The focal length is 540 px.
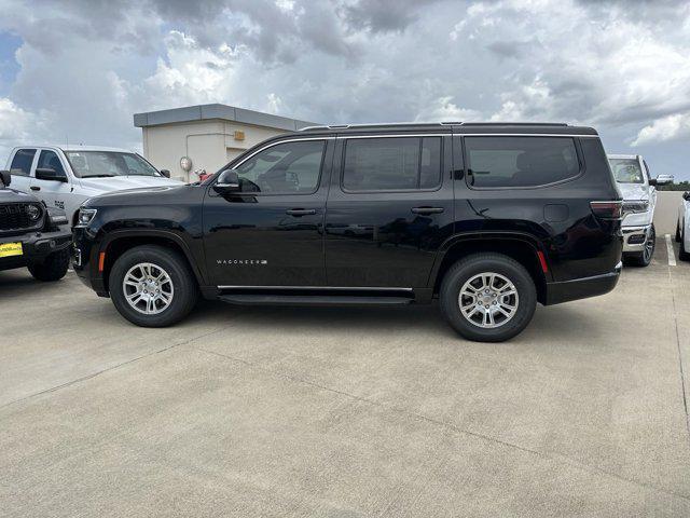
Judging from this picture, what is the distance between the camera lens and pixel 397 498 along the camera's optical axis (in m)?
2.51

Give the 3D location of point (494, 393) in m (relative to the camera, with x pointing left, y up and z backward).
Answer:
(-1.02, -0.92, -3.69)

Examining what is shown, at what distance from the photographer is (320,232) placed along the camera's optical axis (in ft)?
15.6

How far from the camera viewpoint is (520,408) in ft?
11.3

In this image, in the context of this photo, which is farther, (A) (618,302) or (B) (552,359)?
(A) (618,302)

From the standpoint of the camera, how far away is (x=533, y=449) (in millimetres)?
2949

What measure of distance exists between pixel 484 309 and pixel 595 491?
224 cm

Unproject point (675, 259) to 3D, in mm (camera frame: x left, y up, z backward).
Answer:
(-6023, -10, -9828)

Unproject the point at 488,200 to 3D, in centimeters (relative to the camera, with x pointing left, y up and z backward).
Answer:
(-122, 50, -458)

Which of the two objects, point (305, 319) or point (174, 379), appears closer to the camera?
point (174, 379)

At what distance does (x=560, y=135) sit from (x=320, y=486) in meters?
3.58

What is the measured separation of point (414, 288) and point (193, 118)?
14.5 metres

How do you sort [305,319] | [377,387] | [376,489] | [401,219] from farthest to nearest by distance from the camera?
[305,319]
[401,219]
[377,387]
[376,489]

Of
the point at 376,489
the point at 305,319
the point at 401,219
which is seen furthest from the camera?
the point at 305,319

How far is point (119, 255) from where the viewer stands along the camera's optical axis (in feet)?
17.4

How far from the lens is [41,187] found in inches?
345

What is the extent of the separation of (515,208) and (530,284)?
66cm

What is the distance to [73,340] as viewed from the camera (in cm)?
486

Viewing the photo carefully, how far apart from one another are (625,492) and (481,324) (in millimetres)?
2232

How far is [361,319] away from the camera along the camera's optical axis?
5.49m

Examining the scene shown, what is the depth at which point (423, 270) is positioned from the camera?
15.5 feet

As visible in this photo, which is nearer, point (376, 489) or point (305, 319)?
point (376, 489)

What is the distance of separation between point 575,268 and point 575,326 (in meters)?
1.02
